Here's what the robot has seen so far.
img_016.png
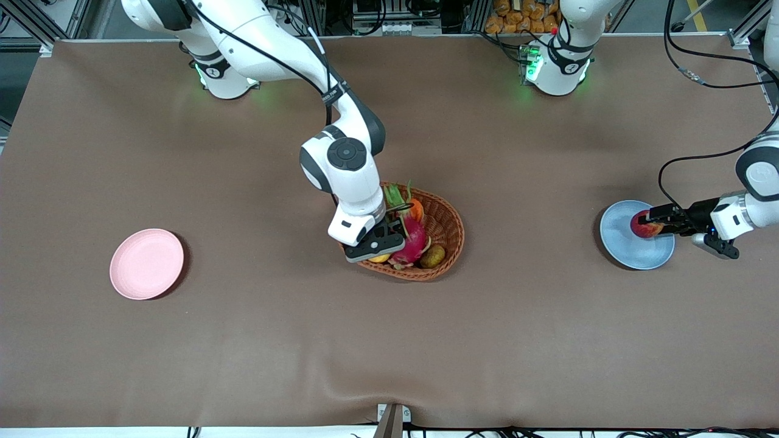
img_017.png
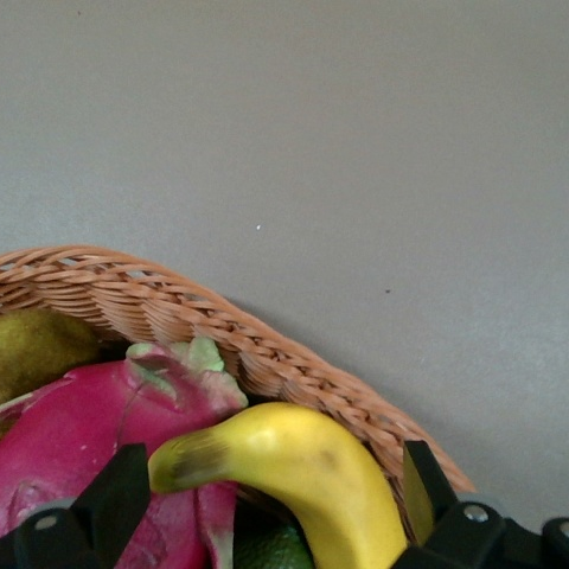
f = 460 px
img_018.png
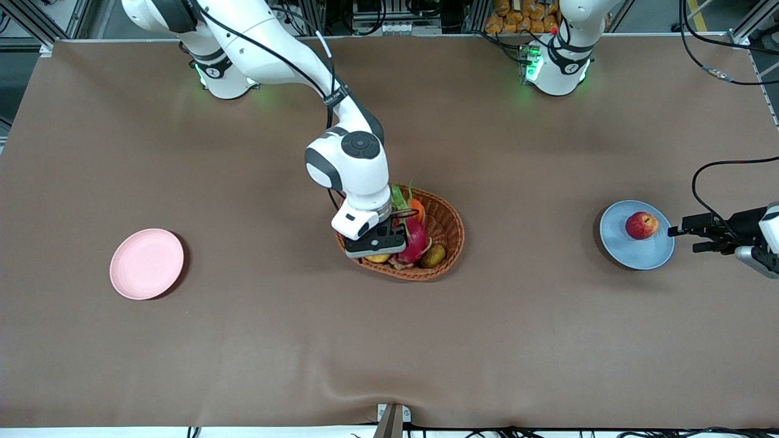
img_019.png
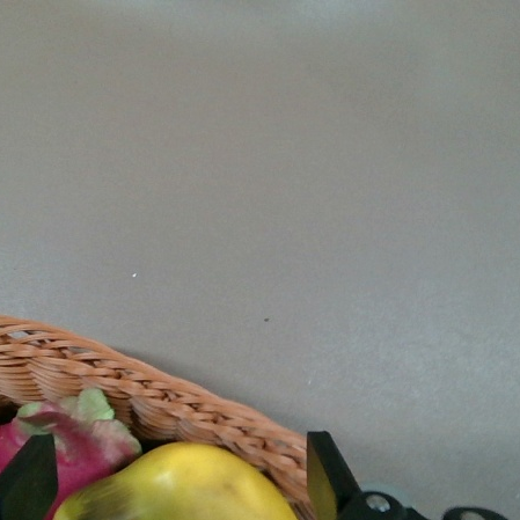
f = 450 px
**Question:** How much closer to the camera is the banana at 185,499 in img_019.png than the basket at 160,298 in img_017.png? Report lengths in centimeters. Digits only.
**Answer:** 3.8

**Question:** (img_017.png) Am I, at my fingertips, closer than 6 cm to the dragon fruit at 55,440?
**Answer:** No.

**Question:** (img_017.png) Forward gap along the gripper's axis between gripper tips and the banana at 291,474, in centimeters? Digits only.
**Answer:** 0.9

